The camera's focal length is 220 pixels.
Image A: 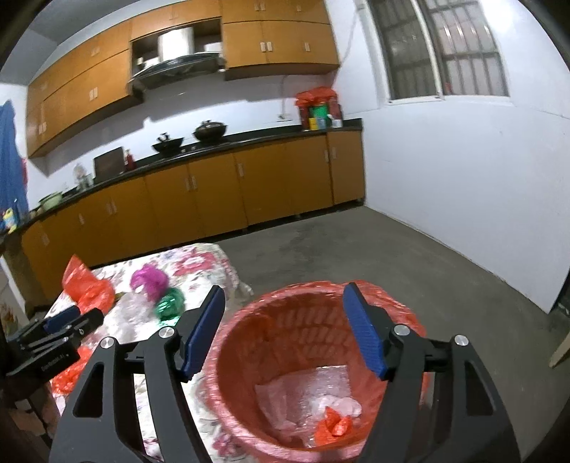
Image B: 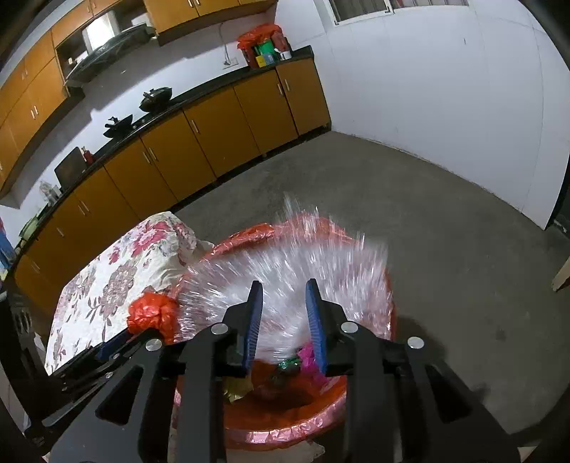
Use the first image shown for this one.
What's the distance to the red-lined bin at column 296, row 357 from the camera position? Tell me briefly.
38.1 centimetres.
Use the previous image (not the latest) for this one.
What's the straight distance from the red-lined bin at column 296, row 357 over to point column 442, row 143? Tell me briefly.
About 141.5 centimetres apart.
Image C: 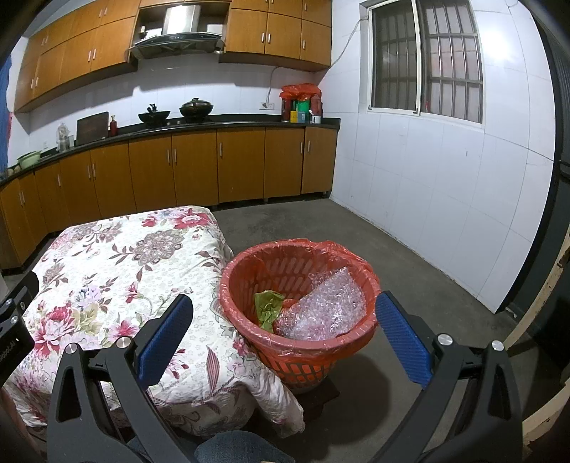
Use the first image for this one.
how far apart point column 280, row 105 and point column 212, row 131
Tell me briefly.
roughly 86.6 centimetres
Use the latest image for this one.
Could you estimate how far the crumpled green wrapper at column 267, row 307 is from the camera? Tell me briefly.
Estimated at 44.4 centimetres.
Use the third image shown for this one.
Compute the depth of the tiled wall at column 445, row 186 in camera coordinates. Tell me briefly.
I'd say 109.8 centimetres.
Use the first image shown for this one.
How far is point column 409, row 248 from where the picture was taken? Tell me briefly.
I'd estimate 128.3 centimetres.
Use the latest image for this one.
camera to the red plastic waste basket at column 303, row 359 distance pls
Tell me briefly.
It's roughly 24.5 centimetres from the lens.
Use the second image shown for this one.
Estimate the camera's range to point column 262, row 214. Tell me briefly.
Maybe 127.8 centimetres.
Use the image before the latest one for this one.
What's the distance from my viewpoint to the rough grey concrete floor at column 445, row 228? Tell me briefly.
It's 77.6 centimetres away.
